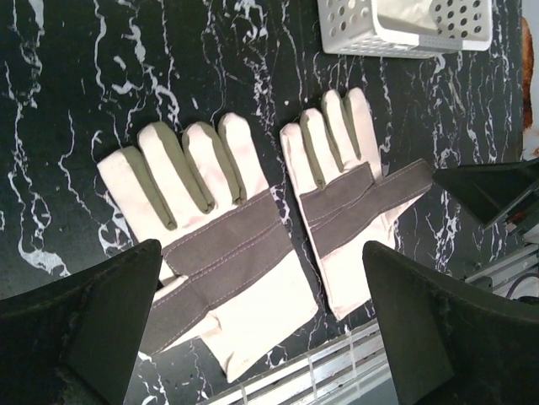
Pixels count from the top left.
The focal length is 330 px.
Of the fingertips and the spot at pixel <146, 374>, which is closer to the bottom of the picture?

the spot at pixel <146, 374>

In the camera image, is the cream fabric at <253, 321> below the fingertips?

yes

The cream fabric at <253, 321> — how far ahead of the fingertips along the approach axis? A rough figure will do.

about 5 cm

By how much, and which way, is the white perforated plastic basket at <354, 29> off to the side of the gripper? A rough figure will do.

right 9 cm

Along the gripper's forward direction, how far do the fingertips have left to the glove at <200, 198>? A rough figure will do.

about 12 cm

